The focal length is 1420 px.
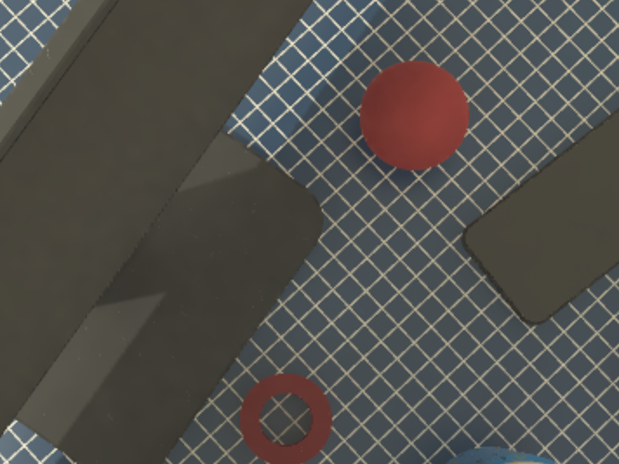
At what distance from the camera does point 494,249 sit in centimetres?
88.5

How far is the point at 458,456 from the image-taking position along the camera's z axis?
0.864 meters

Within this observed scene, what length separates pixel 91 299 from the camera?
2.555ft

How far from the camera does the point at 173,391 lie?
0.867 m

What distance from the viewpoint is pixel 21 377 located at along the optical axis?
733mm

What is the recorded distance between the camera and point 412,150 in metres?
0.843

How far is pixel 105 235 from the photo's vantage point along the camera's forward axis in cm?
69.3

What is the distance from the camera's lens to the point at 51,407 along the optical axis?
0.864 meters
